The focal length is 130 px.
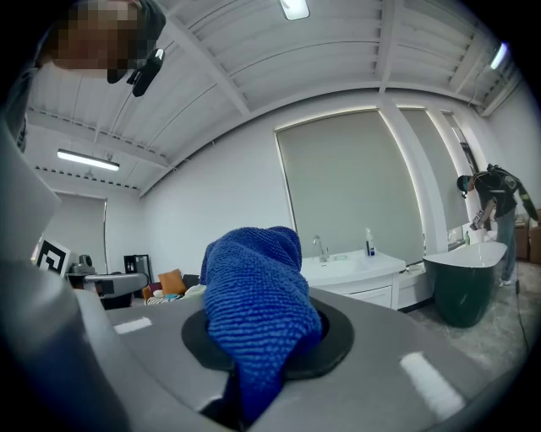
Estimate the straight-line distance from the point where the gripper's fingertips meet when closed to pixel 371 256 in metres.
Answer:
1.14

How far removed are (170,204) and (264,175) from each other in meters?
2.00

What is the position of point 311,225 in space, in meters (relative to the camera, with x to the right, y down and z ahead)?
(0.456, 0.089, 1.393)

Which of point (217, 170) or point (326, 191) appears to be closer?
point (326, 191)

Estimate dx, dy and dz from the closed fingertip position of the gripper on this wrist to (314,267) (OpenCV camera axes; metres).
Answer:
(0.369, 0.361, 0.876)

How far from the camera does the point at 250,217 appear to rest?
1472 mm

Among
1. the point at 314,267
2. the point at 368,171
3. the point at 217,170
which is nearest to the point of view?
the point at 314,267

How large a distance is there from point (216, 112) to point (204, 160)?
2.550 feet

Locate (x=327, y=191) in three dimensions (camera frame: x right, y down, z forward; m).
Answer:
(0.638, -0.302, 1.351)

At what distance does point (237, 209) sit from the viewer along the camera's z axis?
1.54 meters

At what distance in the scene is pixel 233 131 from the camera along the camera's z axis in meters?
1.70

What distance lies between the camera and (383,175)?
1133mm

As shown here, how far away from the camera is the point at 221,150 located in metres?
1.74

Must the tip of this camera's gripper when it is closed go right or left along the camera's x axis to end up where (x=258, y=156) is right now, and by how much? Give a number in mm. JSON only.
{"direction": "left", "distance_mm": 153}

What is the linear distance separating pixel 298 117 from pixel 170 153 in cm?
233.1

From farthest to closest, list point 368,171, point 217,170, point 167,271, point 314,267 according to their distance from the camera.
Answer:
point 167,271
point 217,170
point 368,171
point 314,267

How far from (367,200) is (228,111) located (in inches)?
82.85

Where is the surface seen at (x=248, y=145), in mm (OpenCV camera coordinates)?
(-297, -982, 1579)

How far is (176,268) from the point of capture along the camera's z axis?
6.280 feet

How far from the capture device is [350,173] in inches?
49.96

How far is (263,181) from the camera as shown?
1.46m

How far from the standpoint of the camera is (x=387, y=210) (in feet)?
3.62

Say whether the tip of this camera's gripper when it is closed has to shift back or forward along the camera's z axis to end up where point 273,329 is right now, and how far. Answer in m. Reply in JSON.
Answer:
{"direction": "back", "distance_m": 0.066}

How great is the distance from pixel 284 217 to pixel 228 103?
65.90 inches

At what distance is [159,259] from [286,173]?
3.05 meters

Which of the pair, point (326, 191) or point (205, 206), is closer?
point (326, 191)

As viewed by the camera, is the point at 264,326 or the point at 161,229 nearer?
the point at 264,326
